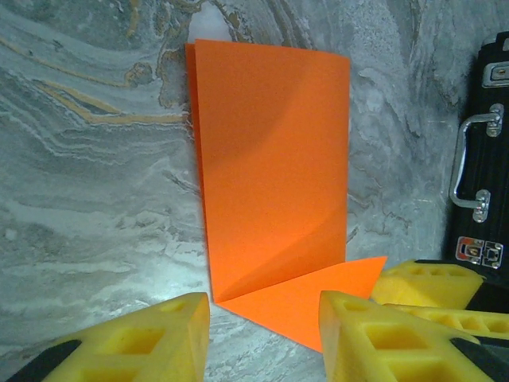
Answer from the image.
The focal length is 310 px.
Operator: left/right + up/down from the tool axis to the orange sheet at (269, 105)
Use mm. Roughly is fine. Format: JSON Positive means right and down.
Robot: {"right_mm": 3, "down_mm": -47}
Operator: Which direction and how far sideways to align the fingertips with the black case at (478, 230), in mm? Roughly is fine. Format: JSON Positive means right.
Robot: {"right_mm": 240}
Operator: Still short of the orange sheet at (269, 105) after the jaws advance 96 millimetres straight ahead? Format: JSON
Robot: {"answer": false}
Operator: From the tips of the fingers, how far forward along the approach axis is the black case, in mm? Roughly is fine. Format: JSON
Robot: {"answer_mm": 224}
